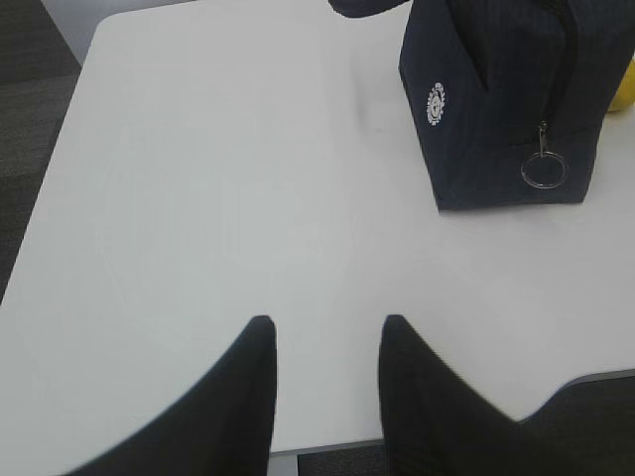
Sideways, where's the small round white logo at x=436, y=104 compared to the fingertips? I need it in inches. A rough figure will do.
right by 3 in
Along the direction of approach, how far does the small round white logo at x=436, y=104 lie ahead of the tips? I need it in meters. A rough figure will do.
0.25 m
